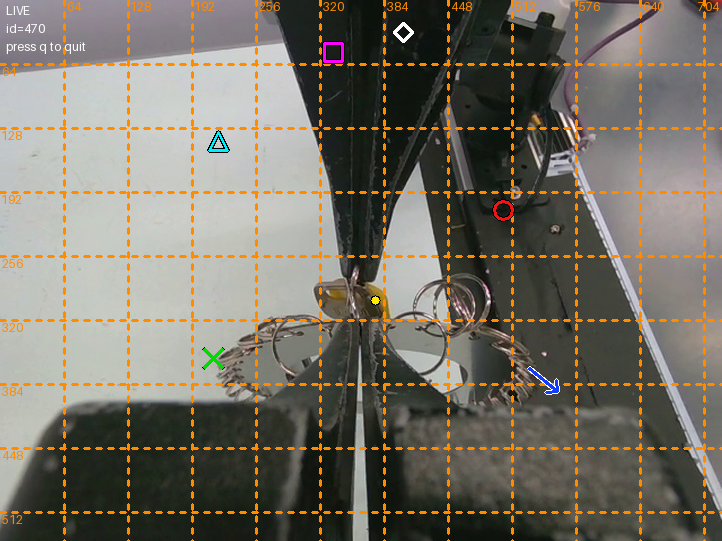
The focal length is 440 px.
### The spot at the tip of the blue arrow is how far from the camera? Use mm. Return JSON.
{"answer_mm": 358}

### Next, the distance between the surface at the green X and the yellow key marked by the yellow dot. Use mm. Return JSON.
{"answer_mm": 267}

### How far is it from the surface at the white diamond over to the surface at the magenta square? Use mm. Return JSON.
{"answer_mm": 19}

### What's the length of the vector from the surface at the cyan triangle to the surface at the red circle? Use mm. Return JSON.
{"answer_mm": 347}

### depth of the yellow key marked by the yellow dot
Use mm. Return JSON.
{"answer_mm": 178}

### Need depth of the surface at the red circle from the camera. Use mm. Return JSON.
{"answer_mm": 449}

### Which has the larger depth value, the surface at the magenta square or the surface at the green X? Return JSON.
{"answer": "surface at the green X"}

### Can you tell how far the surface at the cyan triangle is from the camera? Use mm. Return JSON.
{"answer_mm": 537}

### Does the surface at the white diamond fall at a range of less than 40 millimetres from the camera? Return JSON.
{"answer": false}

